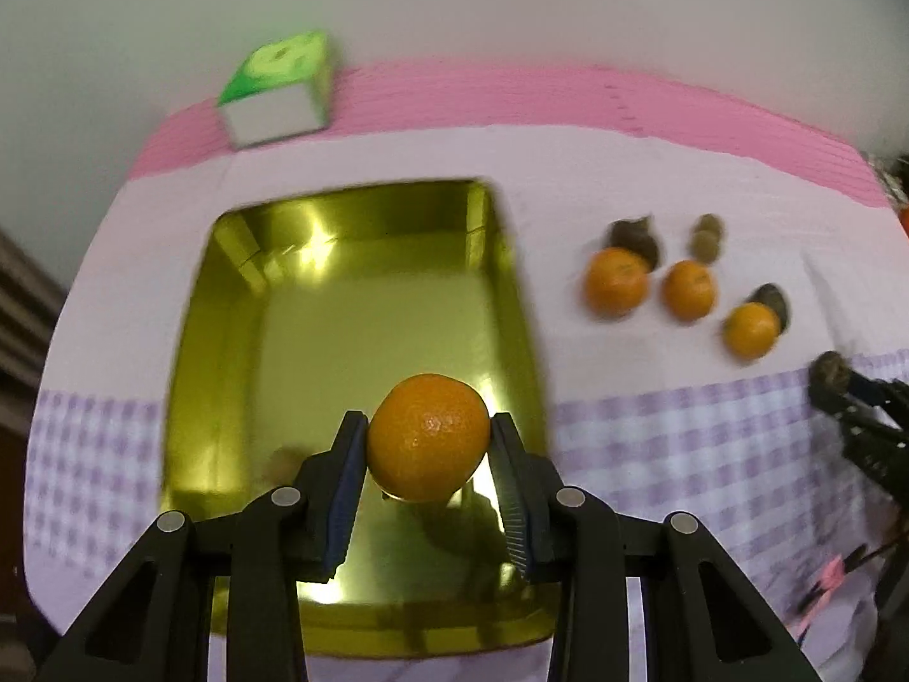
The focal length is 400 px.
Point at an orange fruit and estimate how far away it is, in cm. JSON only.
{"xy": [429, 428], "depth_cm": 10.4}
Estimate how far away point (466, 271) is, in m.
0.241
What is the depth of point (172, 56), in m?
0.319
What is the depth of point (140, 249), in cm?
27.5
